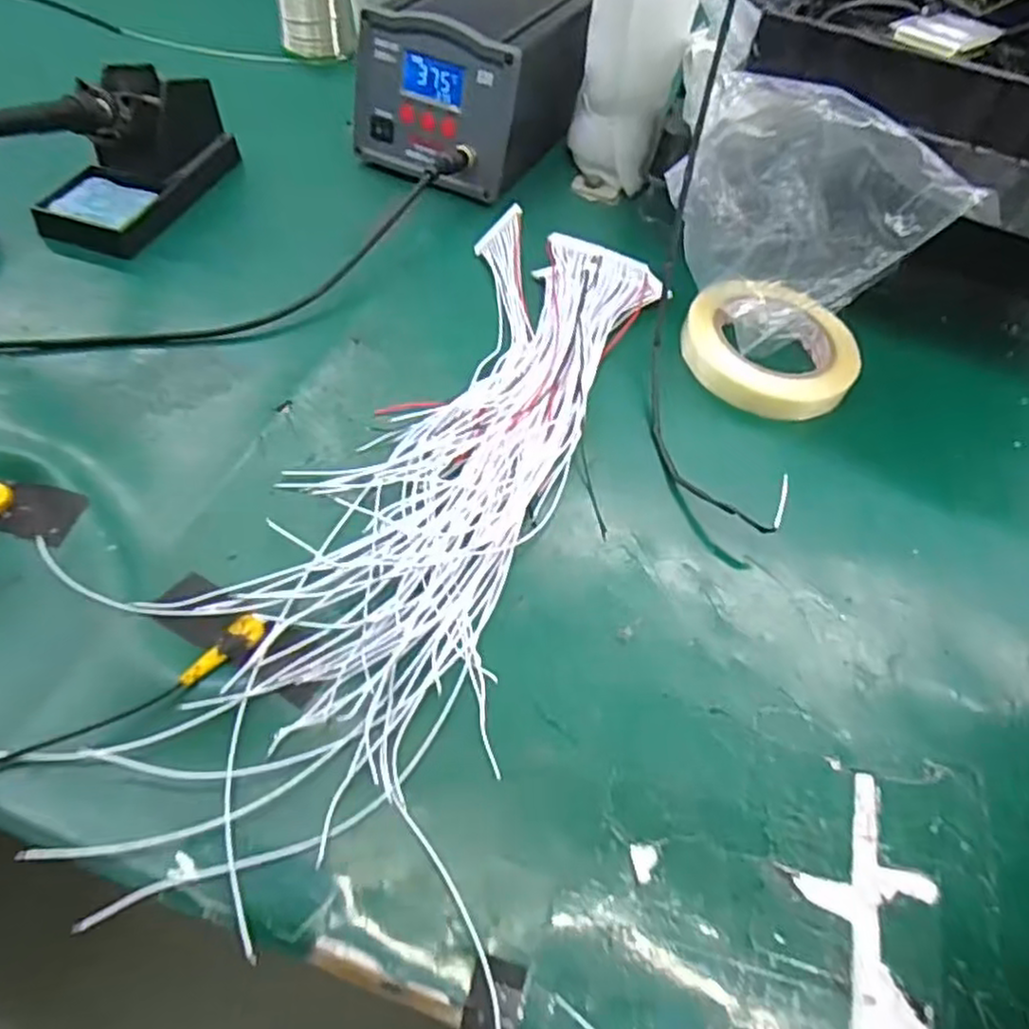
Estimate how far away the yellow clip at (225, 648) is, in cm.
32.3
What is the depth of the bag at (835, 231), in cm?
45.9
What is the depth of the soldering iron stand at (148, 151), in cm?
52.7
